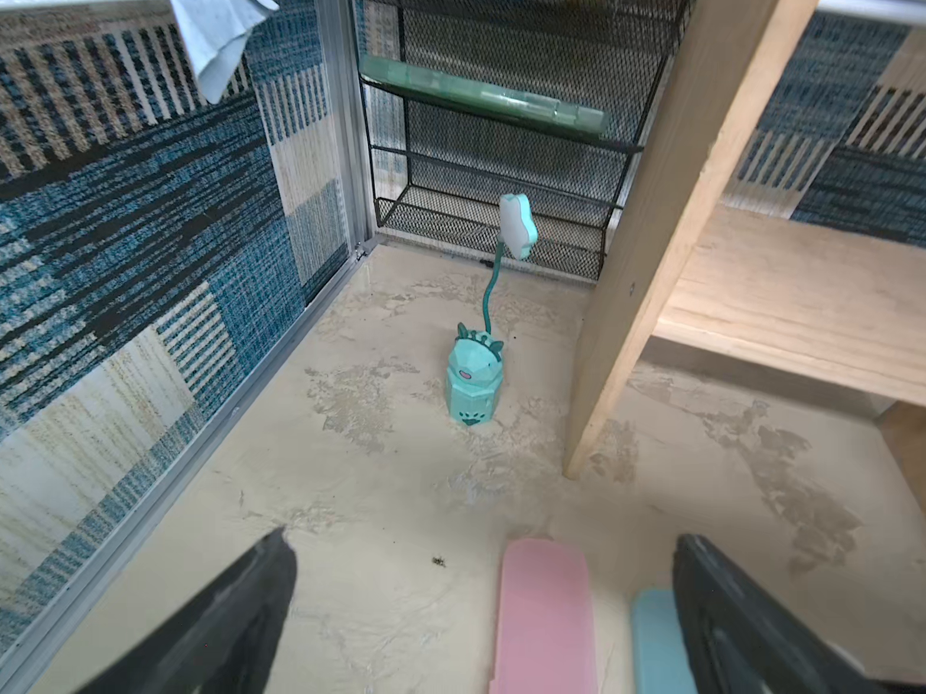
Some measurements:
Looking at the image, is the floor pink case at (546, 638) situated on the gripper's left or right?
Right.
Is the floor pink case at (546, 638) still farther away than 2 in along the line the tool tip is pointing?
Yes.
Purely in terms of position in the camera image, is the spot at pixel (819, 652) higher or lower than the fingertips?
Lower.
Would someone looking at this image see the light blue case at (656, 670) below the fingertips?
Yes.
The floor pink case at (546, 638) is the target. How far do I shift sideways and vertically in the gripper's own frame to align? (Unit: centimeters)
4.8 cm right, 26.0 cm down.
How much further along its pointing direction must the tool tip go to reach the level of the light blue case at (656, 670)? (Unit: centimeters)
Around 9.9 cm.
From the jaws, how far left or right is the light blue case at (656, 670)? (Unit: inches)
5.2 in right.
